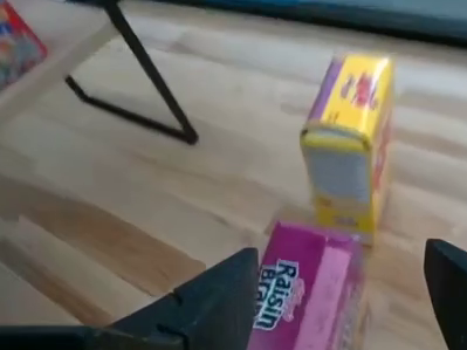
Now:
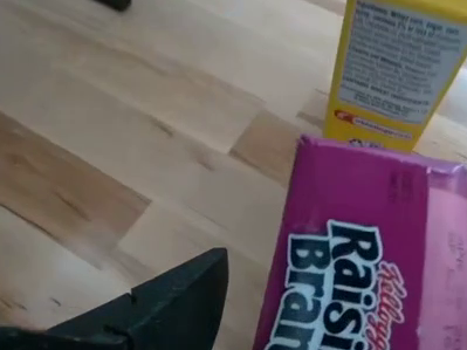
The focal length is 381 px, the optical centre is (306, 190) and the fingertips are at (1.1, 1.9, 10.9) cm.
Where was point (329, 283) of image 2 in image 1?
[273, 286]
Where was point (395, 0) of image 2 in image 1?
[323, 147]
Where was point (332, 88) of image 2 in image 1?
[313, 189]
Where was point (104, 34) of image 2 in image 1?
[182, 162]
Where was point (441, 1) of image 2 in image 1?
[346, 145]
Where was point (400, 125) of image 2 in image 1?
[358, 206]
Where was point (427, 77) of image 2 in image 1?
[356, 180]
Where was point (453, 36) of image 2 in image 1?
[359, 160]
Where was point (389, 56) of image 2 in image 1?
[332, 172]
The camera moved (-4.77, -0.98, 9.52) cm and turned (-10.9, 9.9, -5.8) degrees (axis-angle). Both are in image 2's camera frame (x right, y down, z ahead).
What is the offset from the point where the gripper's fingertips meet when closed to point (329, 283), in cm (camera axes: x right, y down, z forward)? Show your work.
Same point in image 1: (273, 286)
Lens distortion: small
With the camera's turn undone = (273, 286) rotated by (10.9, -9.9, 5.8) degrees = (201, 206)
Parallax in x = 201 - 329 = -128 px
Pixels from centre = 201 - 306 = -105 px
Depth = (focal length · move right - pixels from centre · move ahead) / parallax = (381 · (-4.77) - (-105) · 9.52) / (-128) = (-1817.37 - (-999.6)) / (-128) = -817.77 / (-128) = 6.4 cm
Right of the camera = (x - centre x) · depth / focal length = (329 - 306) · 6.4 / 381 = 0.4 cm
Down from the camera = (y - centre y) · depth / focal length = (283 - 190) · 6.4 / 381 = 1.6 cm
Offset = (right, down, depth) - fingertips = (0.4, 1.6, 6.4) - (1.1, 1.9, 10.9) = (-0.7, -0.3, -4.5) cm
Between the fingers? no
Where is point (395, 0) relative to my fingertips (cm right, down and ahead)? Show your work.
Same point in image 1: (323, 147)
Lens distortion: small
With the camera's turn undone = (323, 147) rotated by (10.9, -9.9, 5.8) degrees = (264, 69)
Parallax in x = 264 - 395 = -131 px
Pixels from centre = 264 - 306 = -42 px
Depth = (focal length · move right - pixels from centre · move ahead) / parallax = (381 · (-4.77) - (-42) · 9.52) / (-131) = (-1817.37 - (-399.84)) / (-131) = -1417.53 / (-131) = 10.8 cm
Right of the camera = (x - centre x) · depth / focal length = (395 - 306) · 10.8 / 381 = 2.5 cm
Down from the camera = (y - centre y) · depth / focal length = (0 - 190) · 10.8 / 381 = -5.4 cm
Offset = (right, down, depth) - fingertips = (2.5, -5.4, 10.8) - (1.1, 1.9, 10.9) = (1.4, -7.3, -0.1) cm
Between the fingers? no
